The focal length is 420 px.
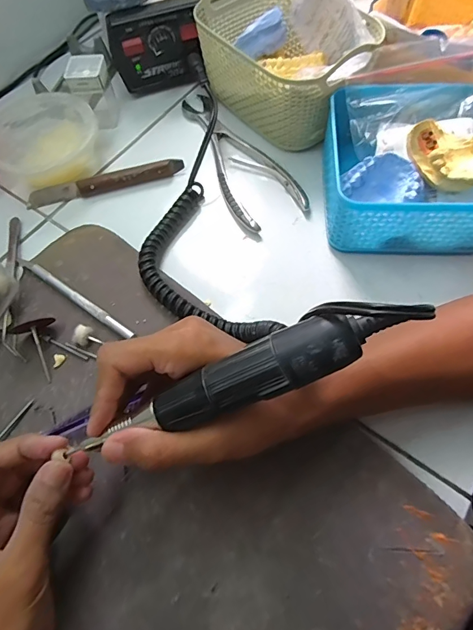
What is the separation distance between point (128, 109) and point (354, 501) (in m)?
0.430

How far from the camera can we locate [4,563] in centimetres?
21.0

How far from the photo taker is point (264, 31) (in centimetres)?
39.7

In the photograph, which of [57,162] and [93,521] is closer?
[93,521]

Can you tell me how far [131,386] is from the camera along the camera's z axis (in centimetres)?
27.7

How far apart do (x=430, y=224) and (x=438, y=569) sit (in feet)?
0.736

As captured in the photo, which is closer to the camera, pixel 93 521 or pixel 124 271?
pixel 93 521

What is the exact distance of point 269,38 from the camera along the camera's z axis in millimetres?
401

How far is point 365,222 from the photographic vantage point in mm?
316

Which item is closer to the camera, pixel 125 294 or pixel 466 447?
pixel 466 447

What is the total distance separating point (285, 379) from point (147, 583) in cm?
16.1

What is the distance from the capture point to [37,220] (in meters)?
0.386

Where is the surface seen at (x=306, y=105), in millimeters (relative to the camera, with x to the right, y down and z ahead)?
(59, -179, 350)

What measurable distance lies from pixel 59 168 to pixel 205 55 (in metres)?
0.183

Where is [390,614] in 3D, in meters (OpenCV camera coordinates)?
(0.087, 0.169, 0.249)

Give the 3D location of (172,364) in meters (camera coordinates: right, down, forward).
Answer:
(-0.034, 0.026, 0.222)

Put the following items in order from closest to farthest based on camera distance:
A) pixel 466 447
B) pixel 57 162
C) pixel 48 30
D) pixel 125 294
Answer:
1. pixel 466 447
2. pixel 125 294
3. pixel 57 162
4. pixel 48 30

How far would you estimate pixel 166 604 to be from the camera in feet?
0.828

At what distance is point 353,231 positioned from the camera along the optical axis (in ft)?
1.069

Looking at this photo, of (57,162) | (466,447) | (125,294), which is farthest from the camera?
(57,162)

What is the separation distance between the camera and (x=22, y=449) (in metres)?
0.231

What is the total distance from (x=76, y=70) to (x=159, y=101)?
92 mm

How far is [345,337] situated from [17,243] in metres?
0.312
